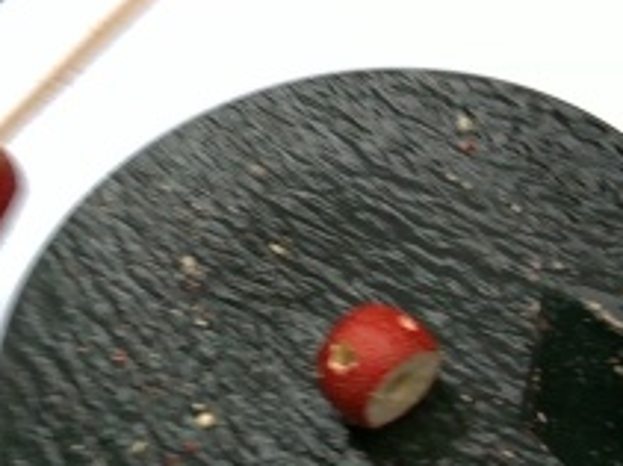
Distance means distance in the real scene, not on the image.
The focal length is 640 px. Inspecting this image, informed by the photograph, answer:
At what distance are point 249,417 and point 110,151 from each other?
17.3cm

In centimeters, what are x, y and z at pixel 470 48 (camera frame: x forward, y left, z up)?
(28.8, -6.4, 7.7)

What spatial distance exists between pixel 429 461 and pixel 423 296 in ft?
0.17

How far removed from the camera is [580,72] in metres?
0.26

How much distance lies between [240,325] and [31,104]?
0.23 m

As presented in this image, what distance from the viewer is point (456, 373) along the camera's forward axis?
0.18 meters

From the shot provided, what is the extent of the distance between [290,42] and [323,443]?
8.47 inches

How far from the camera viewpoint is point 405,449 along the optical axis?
0.17 meters

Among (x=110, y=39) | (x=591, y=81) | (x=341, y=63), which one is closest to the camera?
(x=591, y=81)

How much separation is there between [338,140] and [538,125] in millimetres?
66

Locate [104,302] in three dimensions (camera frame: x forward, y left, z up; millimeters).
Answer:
(221, 74, -25)

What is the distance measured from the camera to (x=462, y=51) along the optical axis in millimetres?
289

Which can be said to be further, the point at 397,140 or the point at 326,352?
the point at 397,140

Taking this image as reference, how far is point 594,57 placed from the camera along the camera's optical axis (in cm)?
26.6

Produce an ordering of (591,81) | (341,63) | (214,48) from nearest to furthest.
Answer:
(591,81) → (341,63) → (214,48)

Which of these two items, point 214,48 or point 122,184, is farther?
point 214,48

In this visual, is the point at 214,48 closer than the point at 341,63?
No

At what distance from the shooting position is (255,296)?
213 mm

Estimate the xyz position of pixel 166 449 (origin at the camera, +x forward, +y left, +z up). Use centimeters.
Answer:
(18.1, 4.2, -6.4)

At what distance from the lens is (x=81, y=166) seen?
0.30 metres

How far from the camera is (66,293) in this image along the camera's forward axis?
0.726 ft

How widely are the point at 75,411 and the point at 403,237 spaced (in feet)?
0.39

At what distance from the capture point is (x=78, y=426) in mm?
187
